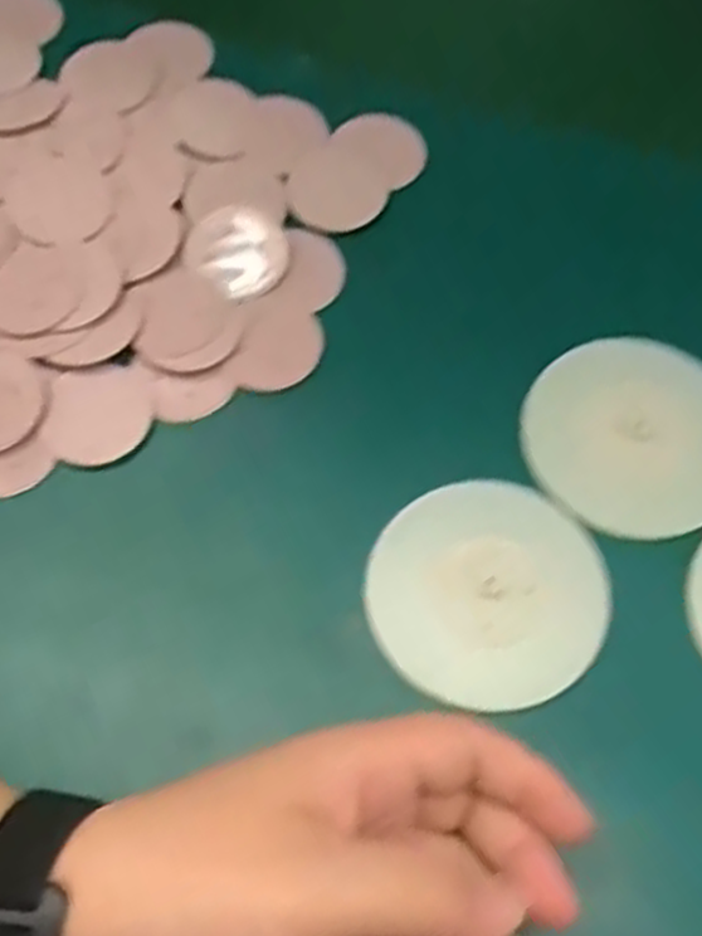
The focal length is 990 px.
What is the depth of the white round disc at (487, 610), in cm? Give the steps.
Edges: (363, 596), (611, 596)
True size ≈ 9.0 cm
Size in pixels = 611 - 363 = 248 px
Distance from the camera = focal length * true size / size in pixels = 990 * 9.0 / 248 = 35.9 cm
